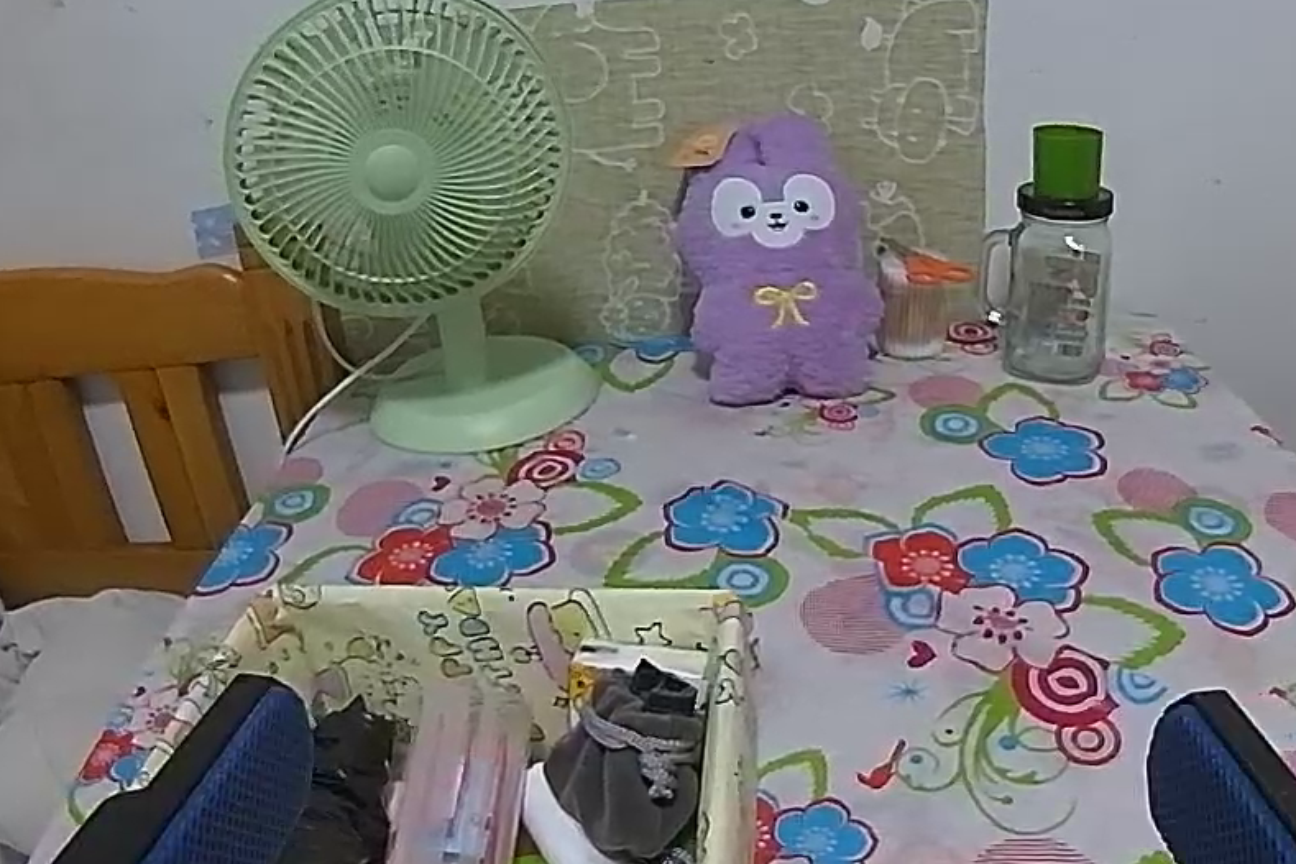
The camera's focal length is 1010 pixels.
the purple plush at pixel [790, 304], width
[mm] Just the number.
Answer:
124
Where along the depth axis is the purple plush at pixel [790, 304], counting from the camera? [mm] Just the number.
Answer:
710
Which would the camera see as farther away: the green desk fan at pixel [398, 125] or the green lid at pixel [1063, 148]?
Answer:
green lid
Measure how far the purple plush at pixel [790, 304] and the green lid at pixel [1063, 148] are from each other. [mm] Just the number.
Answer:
225
